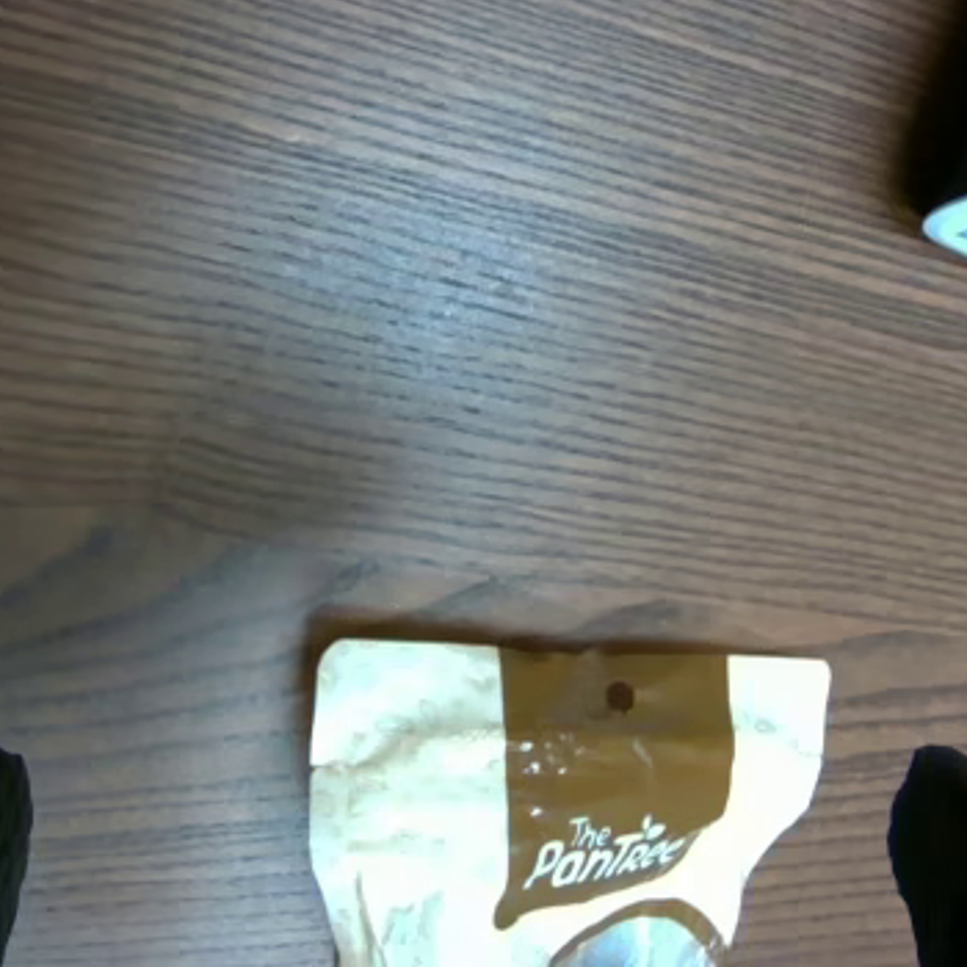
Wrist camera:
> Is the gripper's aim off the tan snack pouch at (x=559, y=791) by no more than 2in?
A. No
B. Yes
A
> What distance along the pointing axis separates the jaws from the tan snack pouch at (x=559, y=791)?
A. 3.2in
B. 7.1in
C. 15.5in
A
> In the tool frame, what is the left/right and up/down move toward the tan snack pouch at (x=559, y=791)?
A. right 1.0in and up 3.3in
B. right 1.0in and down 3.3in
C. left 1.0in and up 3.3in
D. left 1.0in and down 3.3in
B
